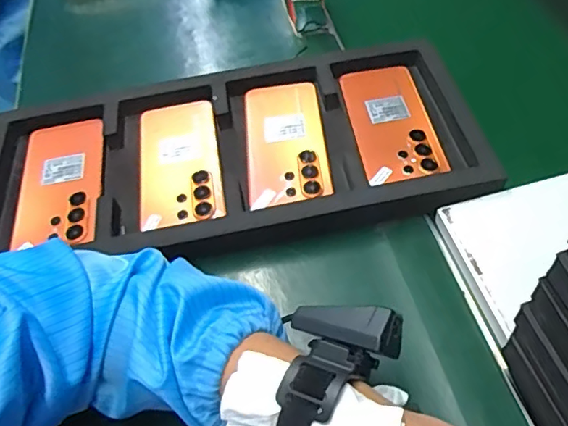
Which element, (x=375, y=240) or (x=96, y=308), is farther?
(x=375, y=240)

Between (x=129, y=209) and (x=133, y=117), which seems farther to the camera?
(x=133, y=117)

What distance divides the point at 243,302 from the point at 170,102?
0.295 m

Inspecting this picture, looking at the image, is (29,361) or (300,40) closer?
(29,361)

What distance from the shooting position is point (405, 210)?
475 mm

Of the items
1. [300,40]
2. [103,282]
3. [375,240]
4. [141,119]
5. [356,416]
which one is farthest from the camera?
[300,40]

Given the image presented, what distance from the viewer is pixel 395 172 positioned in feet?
1.619

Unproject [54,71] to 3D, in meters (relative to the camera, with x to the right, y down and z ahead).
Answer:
(-0.289, -0.179, 0.697)

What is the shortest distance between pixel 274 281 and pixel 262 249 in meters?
0.033

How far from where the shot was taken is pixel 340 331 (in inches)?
13.49

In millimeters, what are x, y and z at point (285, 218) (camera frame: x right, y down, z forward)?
(1, 5, 466)

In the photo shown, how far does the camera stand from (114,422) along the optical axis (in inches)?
15.88

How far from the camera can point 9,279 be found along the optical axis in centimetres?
34.3

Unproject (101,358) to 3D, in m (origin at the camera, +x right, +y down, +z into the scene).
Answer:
(-0.120, 0.096, 0.364)

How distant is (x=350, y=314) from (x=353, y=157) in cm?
20.4

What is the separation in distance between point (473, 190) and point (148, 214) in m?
0.292

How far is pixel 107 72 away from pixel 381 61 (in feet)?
1.108

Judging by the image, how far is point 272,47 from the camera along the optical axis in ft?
2.193

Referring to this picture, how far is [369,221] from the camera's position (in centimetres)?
47.9

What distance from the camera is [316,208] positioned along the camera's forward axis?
1.532 feet

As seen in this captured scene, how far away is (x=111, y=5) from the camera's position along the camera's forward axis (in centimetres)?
81.6

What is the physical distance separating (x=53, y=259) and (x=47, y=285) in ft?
0.096

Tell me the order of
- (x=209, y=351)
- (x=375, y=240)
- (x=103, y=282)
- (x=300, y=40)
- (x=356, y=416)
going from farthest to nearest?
(x=300, y=40)
(x=375, y=240)
(x=103, y=282)
(x=209, y=351)
(x=356, y=416)
